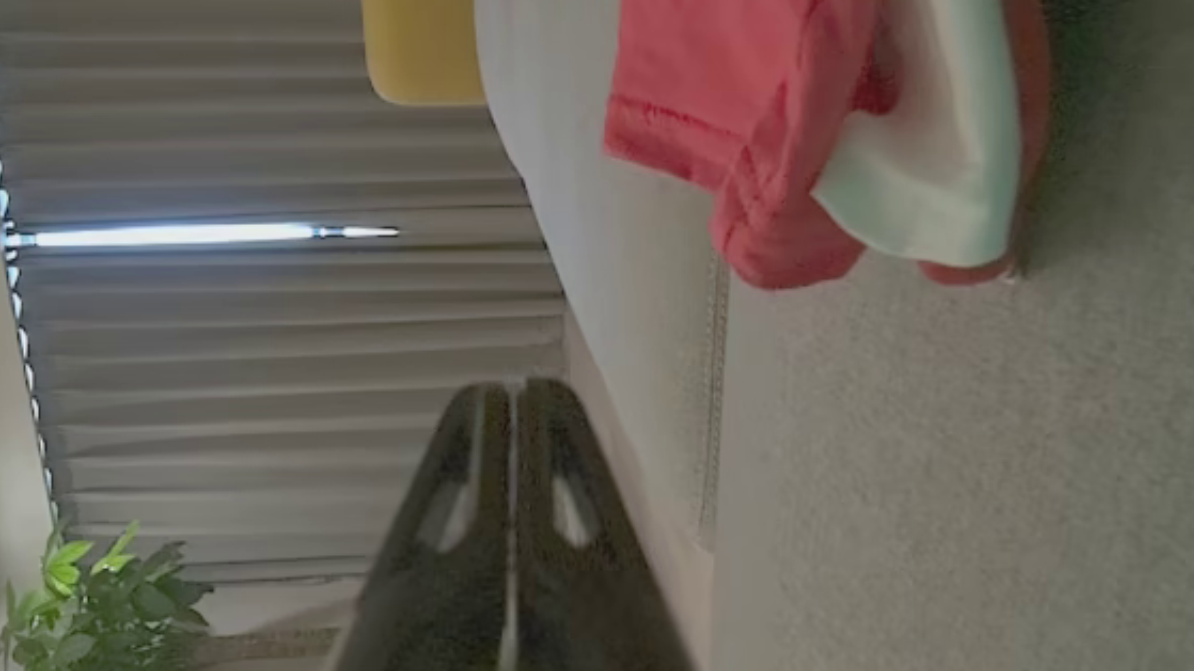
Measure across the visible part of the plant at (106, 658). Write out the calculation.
True span ≈ 57.0 cm
Endpoints: (14, 666), (193, 651)
Apparent span = √((193 − 14)² + (666 − 651)²) = 180 px
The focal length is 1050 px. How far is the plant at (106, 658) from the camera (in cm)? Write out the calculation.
Distance from the camera = focal length × true span ÷ apparent span = 1050 × 57.0 ÷ 180 = 332.5 cm
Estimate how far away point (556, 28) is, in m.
0.939
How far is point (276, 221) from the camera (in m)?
3.833
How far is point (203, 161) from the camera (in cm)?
374.8
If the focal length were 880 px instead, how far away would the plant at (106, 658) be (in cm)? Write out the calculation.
Distance from the camera = focal length × true span ÷ apparent span = 880 × 57.0 ÷ 180 = 278.7 cm
